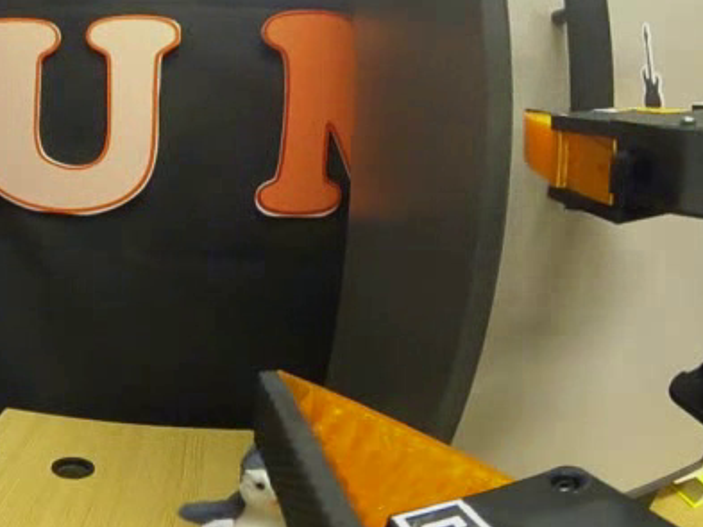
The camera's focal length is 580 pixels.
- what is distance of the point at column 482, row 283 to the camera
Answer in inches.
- 13.4 inches.
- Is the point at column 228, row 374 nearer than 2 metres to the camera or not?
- Yep.
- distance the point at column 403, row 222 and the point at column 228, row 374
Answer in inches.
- 17.8 inches.
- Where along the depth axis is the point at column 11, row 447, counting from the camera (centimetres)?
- 65.3 centimetres.
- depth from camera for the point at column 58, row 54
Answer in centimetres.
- 62.9 centimetres.
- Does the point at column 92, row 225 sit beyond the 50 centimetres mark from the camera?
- Yep.
